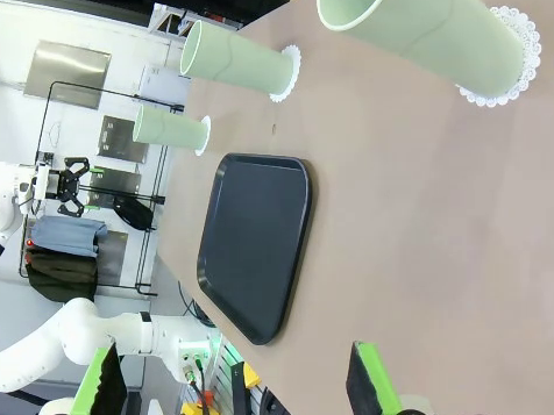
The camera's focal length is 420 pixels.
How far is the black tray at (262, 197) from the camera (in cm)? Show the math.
Real size ≈ 26.6 cm
Edge pixels: (235, 324), (270, 155)
Size in the image = √((270 − 235)² + (324 − 155)²) = 173 px
Depth = focal length × real size / size in the image = 420 × 26.6 / 173 = 64.6 cm
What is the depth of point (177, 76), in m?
4.19
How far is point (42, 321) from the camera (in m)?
4.27
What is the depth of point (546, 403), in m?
0.21
